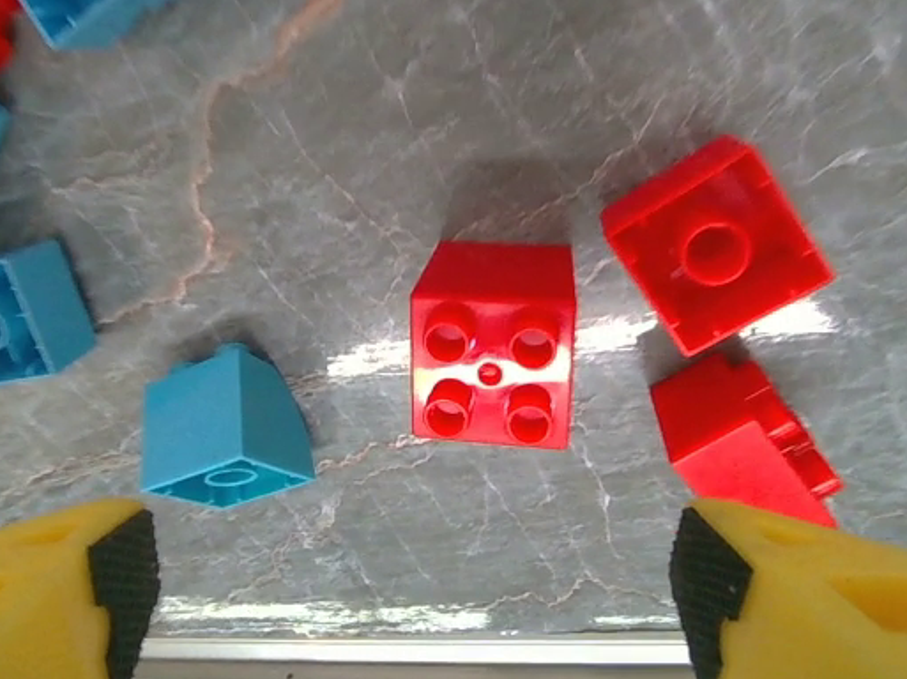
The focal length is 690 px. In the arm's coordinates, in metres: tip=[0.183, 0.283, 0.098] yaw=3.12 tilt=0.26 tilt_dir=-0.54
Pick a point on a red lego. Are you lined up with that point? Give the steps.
Red lego: pixel (709, 236)
Spot straight below the gripper: (466, 382)
Error right in the picture ≈ 0.045 m
Error up in the picture ≈ 0.026 m
Picture right, in the arm's axes = (cos(yaw), sin(yaw)) = (cos(3.12), sin(3.12)) = (-1.000, 0.022)
Picture up, in the arm's axes = (-sin(yaw), cos(yaw)) = (-0.022, -1.000)
Move = error right × picture right + error up × picture up = 0.045 × (-1.000, 0.022) + 0.026 × (-0.022, -1.000) = (-0.046, -0.025) m
Goal = tip + move = (0.183, 0.283) + (-0.046, -0.025) = (0.137, 0.258) m
Distance to move = √((-0.046)² + (-0.025)²) = 0.052 m
Lined up (within 0.02 m)? 0.052 ≥ 0.02, so no
